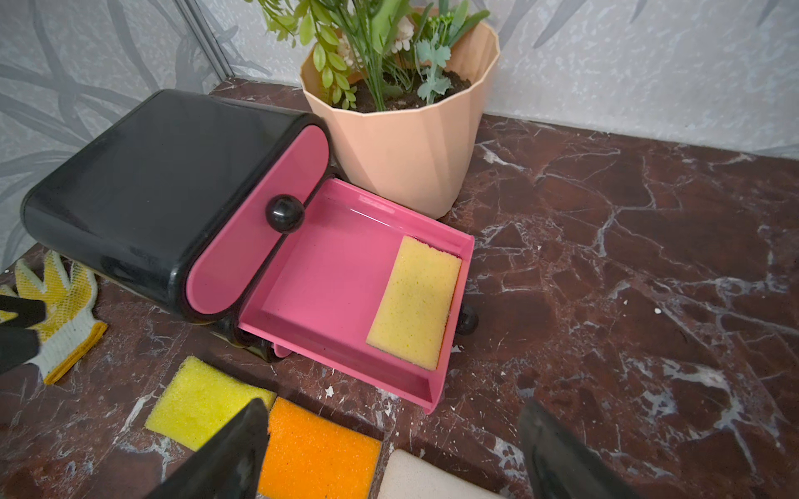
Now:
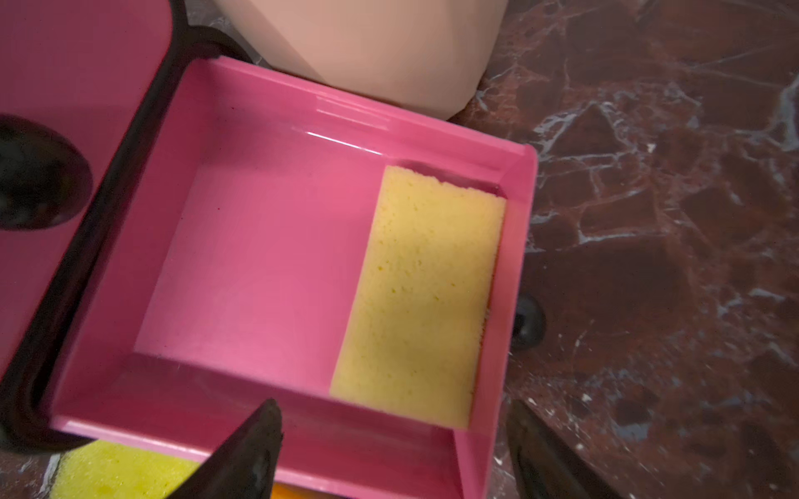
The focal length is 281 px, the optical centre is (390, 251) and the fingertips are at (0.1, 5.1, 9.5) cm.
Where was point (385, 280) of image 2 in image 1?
[399, 289]
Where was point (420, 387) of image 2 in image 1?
[412, 343]
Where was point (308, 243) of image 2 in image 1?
[360, 268]
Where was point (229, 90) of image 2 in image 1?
[330, 191]
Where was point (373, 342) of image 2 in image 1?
[391, 317]
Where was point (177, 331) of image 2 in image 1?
[285, 302]
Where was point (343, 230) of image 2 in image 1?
[378, 264]
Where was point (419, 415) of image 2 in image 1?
[411, 357]
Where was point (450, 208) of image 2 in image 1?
[434, 259]
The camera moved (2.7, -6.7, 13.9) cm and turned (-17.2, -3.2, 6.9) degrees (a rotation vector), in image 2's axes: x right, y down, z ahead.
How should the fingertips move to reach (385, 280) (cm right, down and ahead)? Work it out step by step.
In image 1: (399, 289)
Lens distortion: small
Without the rotation = (399, 289) rotated by (17.2, 3.2, -6.9) degrees = (414, 202)
Parallax in y = 202 - 280 = -78 px
Pixels from centre = 202 - 251 = -49 px
Depth = (focal length * move down - pixels from centre * move ahead) / parallax = (281 * (-6.7) - (-49) * 13.9) / (-78) = (-1882.7 - (-681.1)) / (-78) = -1201.6 / (-78) = 15.4 cm
Right of the camera = (x - centre x) * depth / focal length = (385 - 390) * 15.4 / 281 = -0.3 cm
Down from the camera = (y - centre y) * depth / focal length = (280 - 251) * 15.4 / 281 = 1.6 cm
Offset = (right, down, depth) - fingertips = (-0.3, 1.6, 15.4) - (0.1, 5.1, 9.5) = (-0.4, -3.5, 5.9) cm
Would closing now pinch that exact spot? no
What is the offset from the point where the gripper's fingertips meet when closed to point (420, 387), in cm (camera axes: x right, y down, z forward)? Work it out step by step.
In image 1: (412, 343)
Lens distortion: small
Without the rotation = (412, 343) rotated by (17.2, 3.2, -6.9) degrees = (432, 252)
Parallax in y = 252 - 387 = -135 px
Pixels from centre = 252 - 251 = 1 px
Depth = (focal length * move down - pixels from centre * move ahead) / parallax = (281 * (-6.7) - 1 * 13.9) / (-135) = (-1882.7 - 13.9) / (-135) = -1896.6 / (-135) = 14.0 cm
Right of the camera ≈ 1.5 cm
Down from the camera ≈ 6.3 cm
Offset = (right, down, depth) - fingertips = (1.5, 6.3, 14.0) - (0.1, 5.1, 9.5) = (1.4, 1.2, 4.5) cm
Would closing now pinch that exact spot? no
